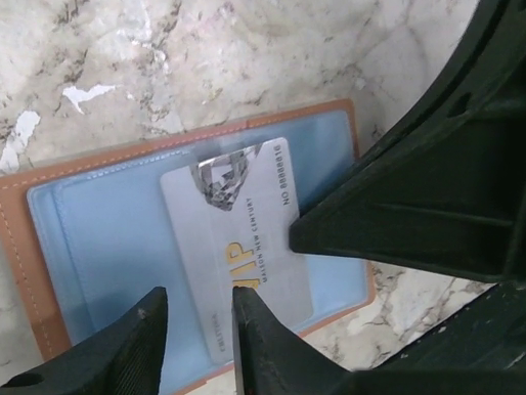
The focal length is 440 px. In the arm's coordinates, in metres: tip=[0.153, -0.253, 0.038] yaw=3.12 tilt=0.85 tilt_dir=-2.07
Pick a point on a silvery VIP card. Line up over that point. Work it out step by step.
Silvery VIP card: pixel (230, 196)
Where the gripper would land: (169, 279)
Offset right in the picture ≈ 0.024 m
Offset up in the picture ≈ 0.032 m
Picture right, in the arm's axes = (cos(yaw), sin(yaw)) = (cos(3.12), sin(3.12)) = (-1.000, 0.022)
Picture up, in the arm's axes = (-sin(yaw), cos(yaw)) = (-0.022, -1.000)
Move = offset right × picture right + offset up × picture up = 0.024 × (-1.000, 0.022) + 0.032 × (-0.022, -1.000) = (-0.025, -0.031) m
New position = tip + move = (0.153, -0.253) + (-0.025, -0.031) = (0.128, -0.284) m
Length of the move = √((-0.025)² + (-0.031)²) = 0.040 m
Lined up already (within 0.02 m)? 0.040 ≥ 0.02, so no
